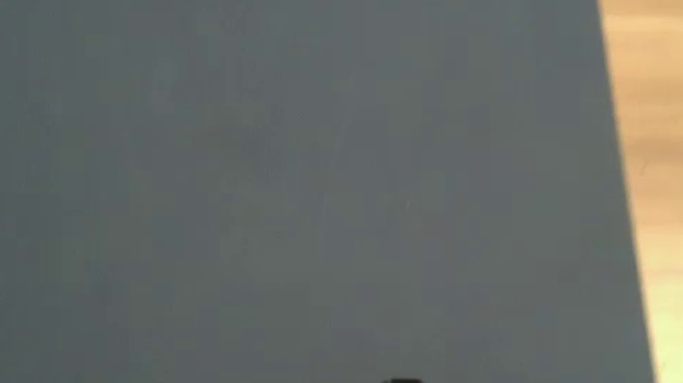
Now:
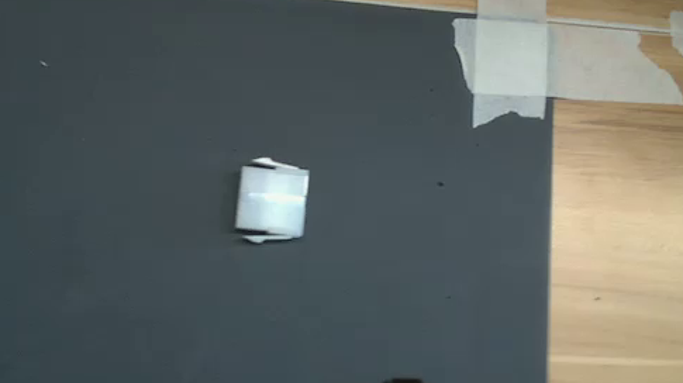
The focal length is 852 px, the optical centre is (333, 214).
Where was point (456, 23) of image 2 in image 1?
out of view
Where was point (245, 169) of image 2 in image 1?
out of view
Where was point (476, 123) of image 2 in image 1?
out of view
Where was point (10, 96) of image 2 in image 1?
out of view
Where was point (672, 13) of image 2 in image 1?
out of view
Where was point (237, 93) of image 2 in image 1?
out of view
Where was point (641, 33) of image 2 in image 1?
out of view
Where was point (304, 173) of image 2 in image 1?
out of view
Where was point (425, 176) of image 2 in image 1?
out of view
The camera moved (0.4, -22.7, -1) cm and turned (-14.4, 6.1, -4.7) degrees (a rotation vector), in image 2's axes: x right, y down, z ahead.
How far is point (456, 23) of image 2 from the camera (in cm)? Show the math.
Match in image 1: out of view, so can't triangulate
Depth: about 35.5 cm
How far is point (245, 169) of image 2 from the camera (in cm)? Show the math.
Match in image 1: out of view, so can't triangulate
Depth: about 32.3 cm
